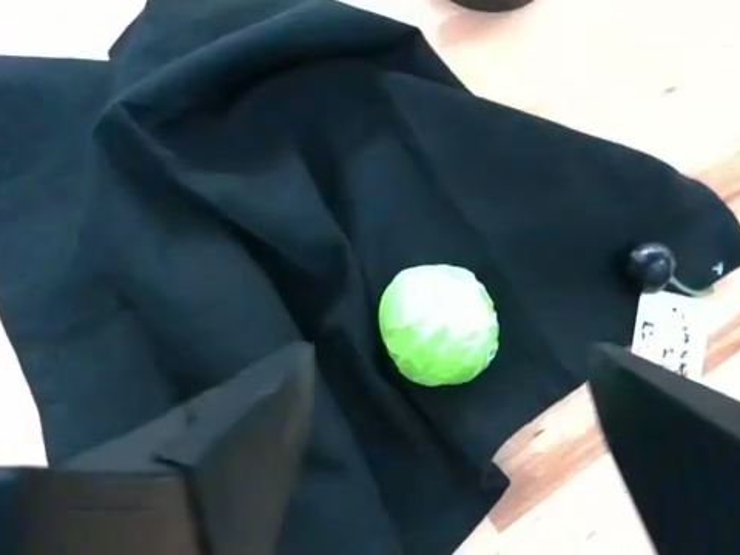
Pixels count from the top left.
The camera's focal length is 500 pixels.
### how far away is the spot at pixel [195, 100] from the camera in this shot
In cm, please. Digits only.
19.3

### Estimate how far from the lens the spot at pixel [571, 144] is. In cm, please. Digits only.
23.3

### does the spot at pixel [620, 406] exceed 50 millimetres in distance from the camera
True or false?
True.

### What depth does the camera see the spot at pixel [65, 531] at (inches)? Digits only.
1.6

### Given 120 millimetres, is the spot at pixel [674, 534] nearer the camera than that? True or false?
True.

